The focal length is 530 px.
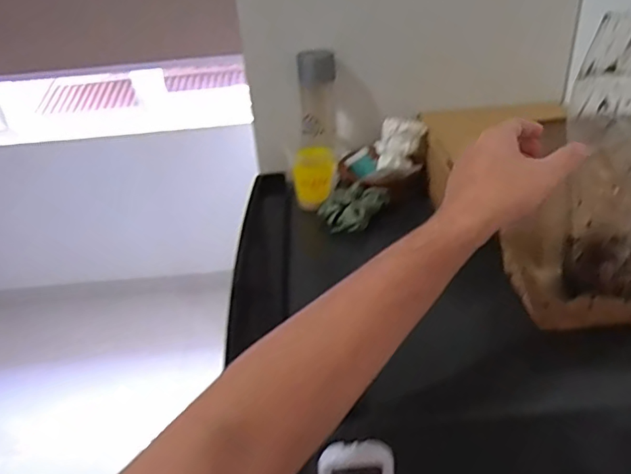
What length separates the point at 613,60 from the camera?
0.513 meters

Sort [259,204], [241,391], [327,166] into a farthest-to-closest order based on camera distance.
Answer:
[259,204], [327,166], [241,391]

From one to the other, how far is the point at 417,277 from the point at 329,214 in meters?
0.389

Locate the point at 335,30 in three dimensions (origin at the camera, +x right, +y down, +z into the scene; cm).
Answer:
(3.5, -35.5, 91.0)

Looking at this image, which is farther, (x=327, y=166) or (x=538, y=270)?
(x=327, y=166)

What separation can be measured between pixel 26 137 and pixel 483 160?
8.458 ft

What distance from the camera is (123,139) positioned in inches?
103.66

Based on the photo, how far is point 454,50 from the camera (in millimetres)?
998

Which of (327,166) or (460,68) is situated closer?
(327,166)

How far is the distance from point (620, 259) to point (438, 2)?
0.591 m

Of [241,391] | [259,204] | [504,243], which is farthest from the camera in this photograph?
[259,204]

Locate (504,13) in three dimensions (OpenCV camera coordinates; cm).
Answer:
(34.7, -40.8, 97.0)

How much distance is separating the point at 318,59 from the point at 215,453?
62.1 cm

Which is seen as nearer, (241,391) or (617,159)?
(241,391)

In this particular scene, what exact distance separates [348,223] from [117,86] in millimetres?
2115

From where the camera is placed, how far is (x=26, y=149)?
2.536m

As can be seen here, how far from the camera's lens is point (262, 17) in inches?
32.43

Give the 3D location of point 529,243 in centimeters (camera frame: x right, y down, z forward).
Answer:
(25.3, 0.8, 62.4)

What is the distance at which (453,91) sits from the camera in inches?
40.84

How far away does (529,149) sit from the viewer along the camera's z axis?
1.725ft

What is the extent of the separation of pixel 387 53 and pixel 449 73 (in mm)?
136

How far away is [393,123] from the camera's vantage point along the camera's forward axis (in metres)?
0.804

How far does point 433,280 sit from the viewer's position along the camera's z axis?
41.1cm
